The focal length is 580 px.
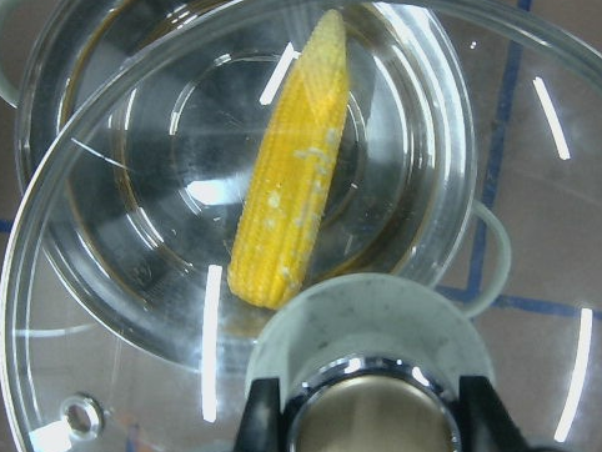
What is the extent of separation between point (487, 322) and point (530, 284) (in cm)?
4.4

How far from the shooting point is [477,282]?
0.43 m

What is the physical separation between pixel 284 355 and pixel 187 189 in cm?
21.0

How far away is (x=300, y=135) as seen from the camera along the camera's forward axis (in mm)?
333

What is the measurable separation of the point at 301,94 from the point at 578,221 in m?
0.24

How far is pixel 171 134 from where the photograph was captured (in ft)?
1.12

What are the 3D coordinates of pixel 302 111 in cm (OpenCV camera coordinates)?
(0.1, -6.6, 33.0)

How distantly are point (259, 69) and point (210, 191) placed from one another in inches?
3.08

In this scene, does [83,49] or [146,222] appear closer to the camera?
[83,49]

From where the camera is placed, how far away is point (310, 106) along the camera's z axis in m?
0.33

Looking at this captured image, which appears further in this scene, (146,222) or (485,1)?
(146,222)

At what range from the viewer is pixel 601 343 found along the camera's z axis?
1.430 ft

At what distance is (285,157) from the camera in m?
0.34

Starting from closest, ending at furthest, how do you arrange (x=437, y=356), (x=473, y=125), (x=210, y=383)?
1. (x=437, y=356)
2. (x=473, y=125)
3. (x=210, y=383)

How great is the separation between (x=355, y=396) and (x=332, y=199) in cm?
24.7

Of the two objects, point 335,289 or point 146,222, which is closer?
point 335,289

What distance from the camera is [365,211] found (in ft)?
1.21

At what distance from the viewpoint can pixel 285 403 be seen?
14.1cm

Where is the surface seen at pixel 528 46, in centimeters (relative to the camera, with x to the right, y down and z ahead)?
(7.5, -5.9, 18.4)

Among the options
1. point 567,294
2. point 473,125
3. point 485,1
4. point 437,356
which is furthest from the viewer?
point 567,294

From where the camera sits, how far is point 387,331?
153mm

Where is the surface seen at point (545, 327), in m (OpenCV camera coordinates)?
(0.187, 0.078, 0.438)

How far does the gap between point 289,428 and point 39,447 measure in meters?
0.12
